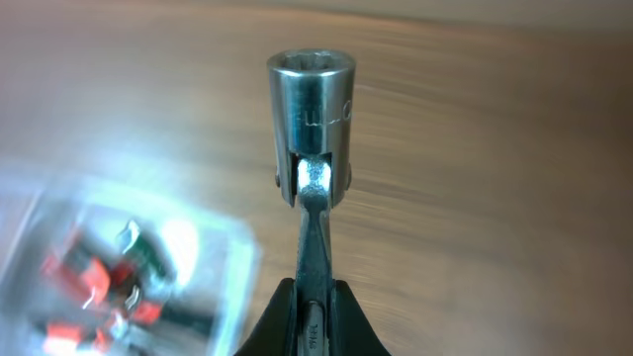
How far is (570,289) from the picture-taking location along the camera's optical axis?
1.053 ft

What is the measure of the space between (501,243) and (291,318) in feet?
1.096

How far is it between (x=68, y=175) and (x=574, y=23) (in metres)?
0.642

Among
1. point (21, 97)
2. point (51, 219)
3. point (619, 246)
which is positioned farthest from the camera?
point (21, 97)

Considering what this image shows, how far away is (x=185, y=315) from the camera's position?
1.100 feet

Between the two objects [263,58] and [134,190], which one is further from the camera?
[263,58]

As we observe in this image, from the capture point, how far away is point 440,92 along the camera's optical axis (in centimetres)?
38.9

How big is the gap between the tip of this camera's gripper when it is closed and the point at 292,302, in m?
0.019

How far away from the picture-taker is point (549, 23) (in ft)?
1.282

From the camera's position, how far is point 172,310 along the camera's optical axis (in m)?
0.338

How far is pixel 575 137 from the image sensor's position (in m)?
0.364

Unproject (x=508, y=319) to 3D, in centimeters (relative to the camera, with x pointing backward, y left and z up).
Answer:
(-31.7, -19.5, -14.2)

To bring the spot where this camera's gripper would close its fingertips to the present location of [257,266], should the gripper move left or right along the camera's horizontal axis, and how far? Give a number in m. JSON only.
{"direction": "left", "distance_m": 0.060}

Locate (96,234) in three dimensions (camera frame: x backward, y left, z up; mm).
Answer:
(-365, 249, -67)

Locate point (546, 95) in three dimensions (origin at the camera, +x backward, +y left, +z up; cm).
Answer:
(-38.0, -27.9, 9.8)

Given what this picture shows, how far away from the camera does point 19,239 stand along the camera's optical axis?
36.9 centimetres

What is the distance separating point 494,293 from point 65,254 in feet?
1.534

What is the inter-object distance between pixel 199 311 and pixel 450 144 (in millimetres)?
333

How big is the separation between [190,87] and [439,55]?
1.050ft

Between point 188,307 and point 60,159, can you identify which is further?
point 60,159

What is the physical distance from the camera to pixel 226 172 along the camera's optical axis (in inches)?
14.83

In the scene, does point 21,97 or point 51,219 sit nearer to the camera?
point 51,219

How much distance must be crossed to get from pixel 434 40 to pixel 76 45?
1.595 ft

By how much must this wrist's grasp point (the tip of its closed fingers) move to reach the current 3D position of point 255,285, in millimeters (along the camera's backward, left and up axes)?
(-245, 61, -80)

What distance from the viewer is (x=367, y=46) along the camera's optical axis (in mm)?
413

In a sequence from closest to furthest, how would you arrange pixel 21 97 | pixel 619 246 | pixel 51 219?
pixel 619 246 → pixel 51 219 → pixel 21 97

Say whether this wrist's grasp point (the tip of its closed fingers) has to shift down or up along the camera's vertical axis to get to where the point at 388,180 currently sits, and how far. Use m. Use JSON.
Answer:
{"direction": "up", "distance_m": 0.031}
